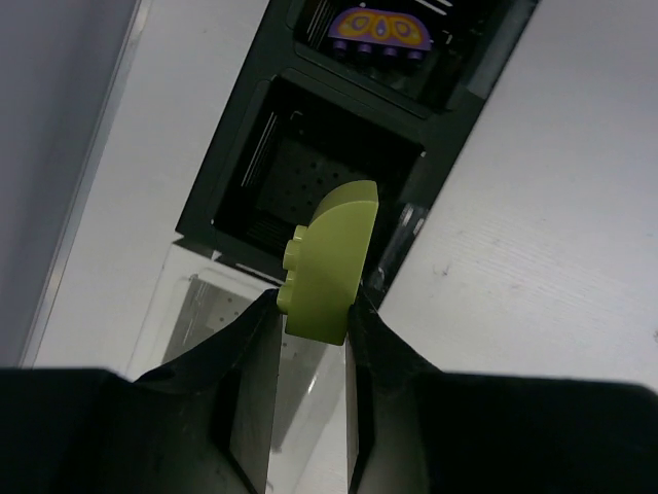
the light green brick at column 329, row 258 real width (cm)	2.4
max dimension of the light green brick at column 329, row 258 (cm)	5.1
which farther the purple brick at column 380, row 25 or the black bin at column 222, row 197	purple brick
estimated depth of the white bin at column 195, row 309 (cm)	20.7
